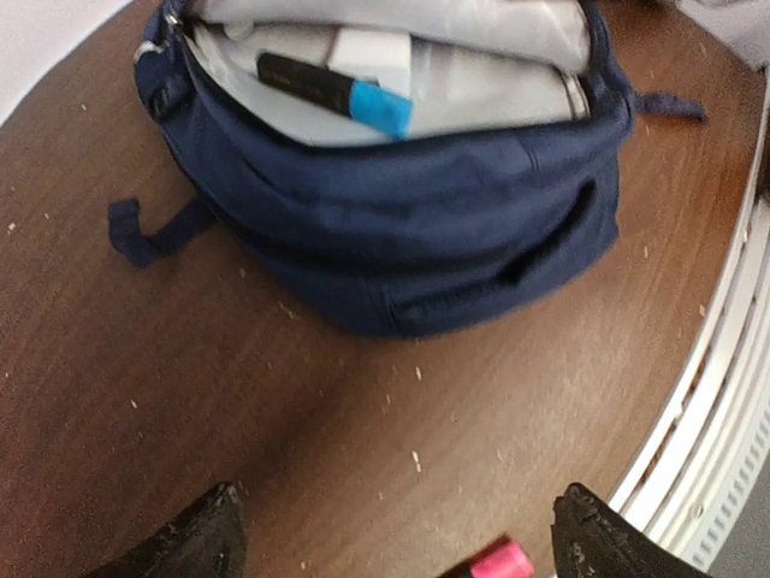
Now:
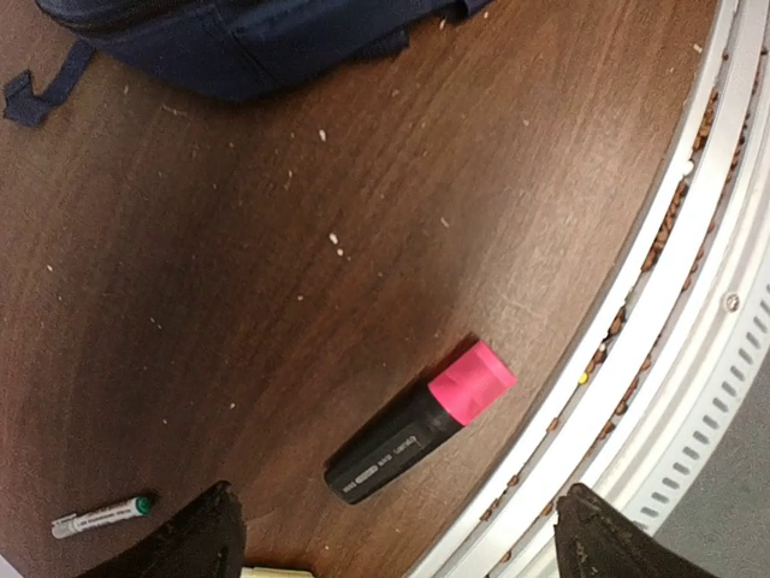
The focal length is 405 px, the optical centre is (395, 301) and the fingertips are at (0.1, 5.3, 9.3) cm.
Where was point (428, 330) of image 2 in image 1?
[474, 529]
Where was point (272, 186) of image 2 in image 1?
[372, 406]
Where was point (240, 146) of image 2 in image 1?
[347, 365]
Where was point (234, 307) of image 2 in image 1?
[323, 493]
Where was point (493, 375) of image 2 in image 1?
[518, 566]
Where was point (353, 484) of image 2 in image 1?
out of view
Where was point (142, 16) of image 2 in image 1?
[317, 262]
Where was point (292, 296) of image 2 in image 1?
[376, 495]
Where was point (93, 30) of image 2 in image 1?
[245, 233]
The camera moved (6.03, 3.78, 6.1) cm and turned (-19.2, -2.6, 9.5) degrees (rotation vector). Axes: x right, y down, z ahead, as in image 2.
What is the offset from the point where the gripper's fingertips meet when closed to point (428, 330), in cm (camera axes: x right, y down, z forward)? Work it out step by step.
Same point in image 1: (474, 529)
Lens distortion: too large to triangulate
Estimated depth ~ 18.9 cm
Right of the camera = (x - centre x) * depth / focal length = (428 - 395) * 18.9 / 405 = 1.5 cm
Down from the camera = (y - centre y) * depth / focal length = (330 - 301) * 18.9 / 405 = 1.4 cm
From the fingertips = (right, down, depth) - fingertips = (1.5, 1.4, 18.9) - (0.1, 5.3, 9.3) = (1.4, -3.9, 9.6) cm
If I closed now, would that point be between the fingertips? no
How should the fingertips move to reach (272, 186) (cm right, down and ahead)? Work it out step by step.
Same point in image 1: (372, 406)
Lens distortion: small
Corrected for the turn = (372, 406) rotated by (19.2, 2.6, -9.5) degrees = (397, 269)
Disparity in x = 397 - 272 = 125 px
Pixels from centre = 397 - 395 = 2 px
Depth = (focal length * move right - pixels from centre * move ahead) / disparity = (405 * 6.03 - 2 * 6.1) / 125 = (2442.15 - 12.2) / 125 = 2429.95 / 125 = 19.4 cm
Right of the camera ~ -6.2 cm
Down from the camera ~ -5.9 cm
From the fingertips = (right, down, depth) - fingertips = (-6.2, -5.9, 19.4) - (0.1, 5.3, 9.3) = (-6.3, -11.2, 10.1) cm
If I closed now, would that point be between the fingertips? no
